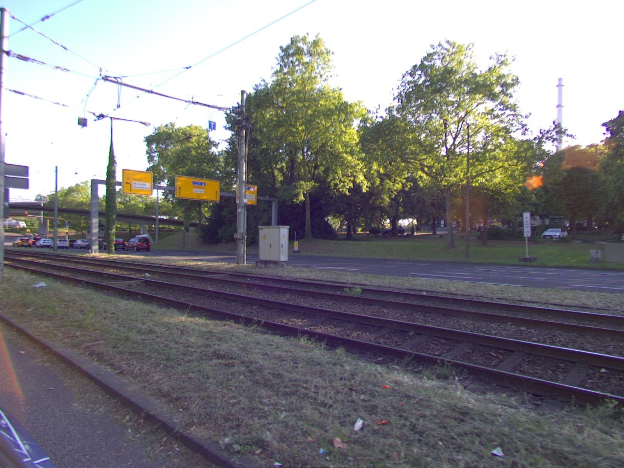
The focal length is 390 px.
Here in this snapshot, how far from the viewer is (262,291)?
11.6 metres

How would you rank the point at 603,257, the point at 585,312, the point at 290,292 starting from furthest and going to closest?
1. the point at 603,257
2. the point at 290,292
3. the point at 585,312

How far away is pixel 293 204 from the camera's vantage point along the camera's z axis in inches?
1819

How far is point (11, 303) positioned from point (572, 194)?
65.6 metres

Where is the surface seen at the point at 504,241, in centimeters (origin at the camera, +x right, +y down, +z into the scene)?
(2321, 91, 4655)

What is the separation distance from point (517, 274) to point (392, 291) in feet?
30.9

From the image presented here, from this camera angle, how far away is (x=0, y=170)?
11.8 m

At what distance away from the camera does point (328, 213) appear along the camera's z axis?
47089 mm

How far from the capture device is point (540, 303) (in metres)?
8.67

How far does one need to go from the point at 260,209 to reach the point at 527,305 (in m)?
41.4

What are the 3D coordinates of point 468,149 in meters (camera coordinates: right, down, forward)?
(11.61, -6.12, 28.63)

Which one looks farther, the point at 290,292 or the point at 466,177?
the point at 466,177

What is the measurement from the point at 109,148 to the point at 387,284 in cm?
2506

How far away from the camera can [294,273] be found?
14.7 metres

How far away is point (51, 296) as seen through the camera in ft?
27.7

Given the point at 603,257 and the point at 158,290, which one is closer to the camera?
the point at 158,290

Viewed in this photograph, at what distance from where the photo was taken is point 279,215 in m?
47.7

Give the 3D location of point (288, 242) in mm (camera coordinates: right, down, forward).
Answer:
(-1002, 338, 16567)

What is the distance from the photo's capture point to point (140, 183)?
3305cm

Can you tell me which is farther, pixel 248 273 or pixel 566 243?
pixel 566 243

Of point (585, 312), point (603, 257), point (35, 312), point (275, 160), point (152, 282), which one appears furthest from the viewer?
point (275, 160)

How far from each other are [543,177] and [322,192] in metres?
25.5

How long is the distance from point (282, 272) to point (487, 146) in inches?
785
